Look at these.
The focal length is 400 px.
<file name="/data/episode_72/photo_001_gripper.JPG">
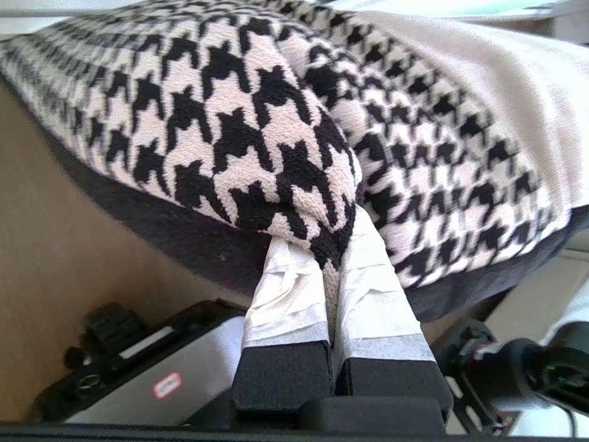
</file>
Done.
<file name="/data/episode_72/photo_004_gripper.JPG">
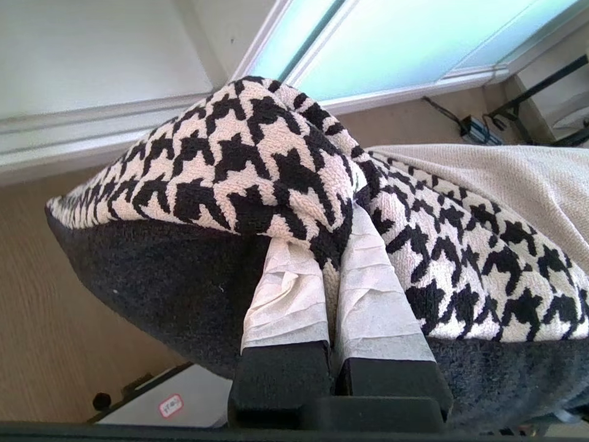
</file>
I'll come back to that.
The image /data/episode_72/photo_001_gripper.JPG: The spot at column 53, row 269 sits 59.4 cm from the camera.
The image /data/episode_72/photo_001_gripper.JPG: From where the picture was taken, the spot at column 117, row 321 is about 62.8 cm away.
